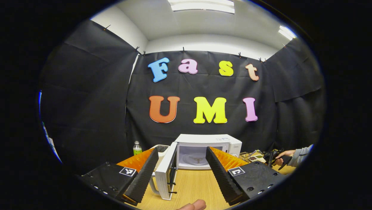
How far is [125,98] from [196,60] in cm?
92.8

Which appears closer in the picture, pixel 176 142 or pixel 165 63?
pixel 176 142

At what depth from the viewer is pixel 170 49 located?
1.123 m

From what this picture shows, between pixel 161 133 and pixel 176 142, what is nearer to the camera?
pixel 176 142

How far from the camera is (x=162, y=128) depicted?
84.0cm

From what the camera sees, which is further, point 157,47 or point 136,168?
point 157,47

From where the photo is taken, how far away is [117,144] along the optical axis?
26.08 inches

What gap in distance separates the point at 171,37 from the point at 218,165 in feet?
5.992

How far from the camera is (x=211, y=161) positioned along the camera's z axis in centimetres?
10.5

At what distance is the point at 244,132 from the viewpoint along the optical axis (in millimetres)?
789

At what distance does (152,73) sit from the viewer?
983mm

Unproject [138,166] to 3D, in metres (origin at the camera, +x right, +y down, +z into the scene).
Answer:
(-0.053, 0.078, 0.075)

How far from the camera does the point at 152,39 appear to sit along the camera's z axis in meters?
1.279

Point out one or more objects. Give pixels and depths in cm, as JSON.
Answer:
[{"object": "white microwave", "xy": [208, 141], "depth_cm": 48.0}, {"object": "small bottle", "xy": [137, 147], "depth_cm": 48.0}]

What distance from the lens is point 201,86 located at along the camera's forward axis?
95.7 centimetres

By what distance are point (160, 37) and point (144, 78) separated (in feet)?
3.652

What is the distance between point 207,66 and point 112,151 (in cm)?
141.4

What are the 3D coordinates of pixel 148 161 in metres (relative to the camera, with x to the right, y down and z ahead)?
(-0.046, 0.078, 0.092)
